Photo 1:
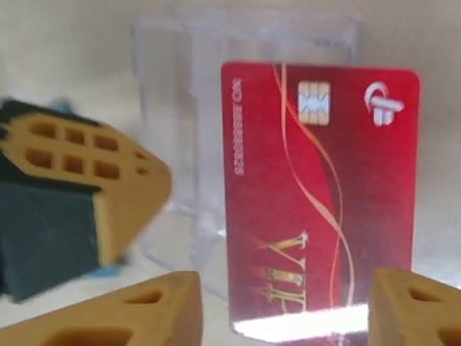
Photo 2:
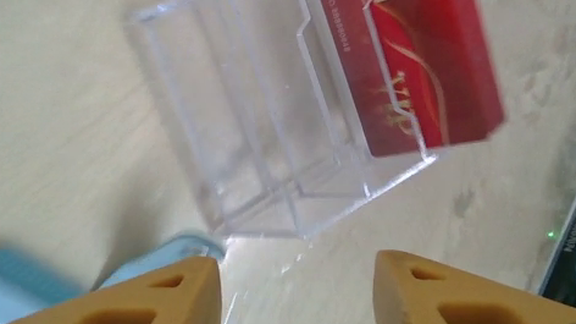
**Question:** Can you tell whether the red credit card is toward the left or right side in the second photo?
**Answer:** right

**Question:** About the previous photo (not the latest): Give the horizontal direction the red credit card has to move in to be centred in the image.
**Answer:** left

